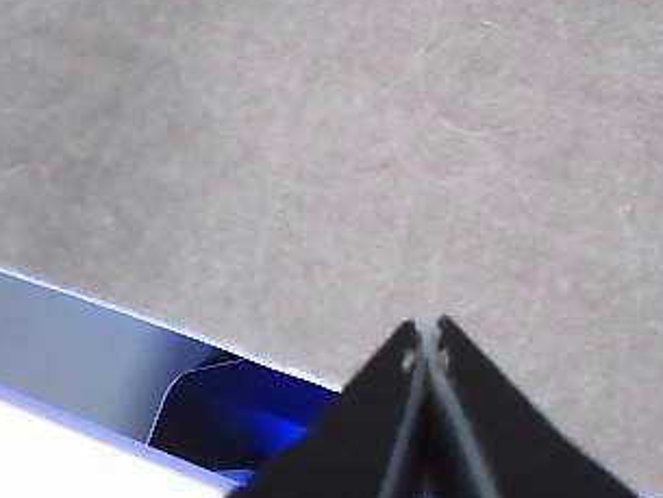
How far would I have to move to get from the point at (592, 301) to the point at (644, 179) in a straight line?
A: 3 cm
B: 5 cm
B: 5 cm
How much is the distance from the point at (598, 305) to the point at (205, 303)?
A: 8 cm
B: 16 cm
B: 16 cm
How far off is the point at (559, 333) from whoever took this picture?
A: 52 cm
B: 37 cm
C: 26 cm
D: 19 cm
B: 37 cm
